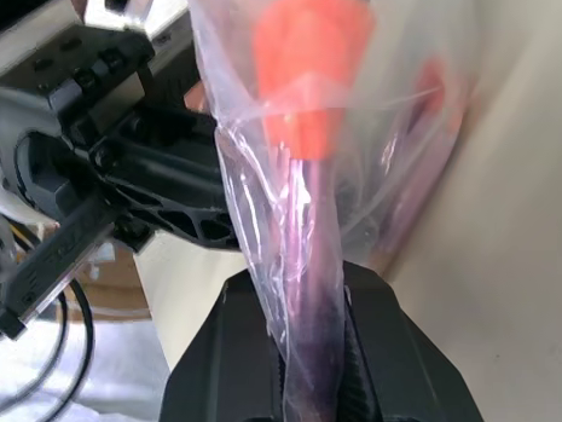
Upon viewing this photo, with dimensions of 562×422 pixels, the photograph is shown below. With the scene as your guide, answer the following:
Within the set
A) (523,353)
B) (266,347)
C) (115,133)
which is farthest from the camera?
(115,133)

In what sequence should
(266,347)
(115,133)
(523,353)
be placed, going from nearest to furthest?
(266,347)
(523,353)
(115,133)

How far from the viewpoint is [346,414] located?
67 mm

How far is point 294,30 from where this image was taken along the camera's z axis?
6.6 cm

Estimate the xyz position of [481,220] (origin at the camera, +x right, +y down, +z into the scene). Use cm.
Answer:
(4.8, 0.2, 11.7)

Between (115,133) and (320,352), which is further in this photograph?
(115,133)

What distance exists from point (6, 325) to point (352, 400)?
0.313 ft

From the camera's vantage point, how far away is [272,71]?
0.067 m

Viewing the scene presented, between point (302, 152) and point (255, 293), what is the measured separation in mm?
23

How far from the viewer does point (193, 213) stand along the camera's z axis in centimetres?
10.8

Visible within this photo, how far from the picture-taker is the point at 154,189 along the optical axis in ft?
0.370

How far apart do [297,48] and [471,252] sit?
7.5 centimetres

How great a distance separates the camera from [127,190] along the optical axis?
11.8cm

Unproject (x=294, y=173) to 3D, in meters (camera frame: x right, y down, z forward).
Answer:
(0.002, -0.005, 0.065)

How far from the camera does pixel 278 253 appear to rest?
0.218ft

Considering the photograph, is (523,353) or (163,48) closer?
(523,353)

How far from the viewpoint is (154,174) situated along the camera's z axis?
0.381ft

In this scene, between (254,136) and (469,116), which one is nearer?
(254,136)

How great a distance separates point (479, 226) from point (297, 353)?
0.071m

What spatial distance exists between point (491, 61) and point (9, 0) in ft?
0.398

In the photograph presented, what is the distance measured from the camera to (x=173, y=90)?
0.458 feet

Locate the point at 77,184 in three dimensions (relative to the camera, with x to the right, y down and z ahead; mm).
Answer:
(-56, -7, 127)
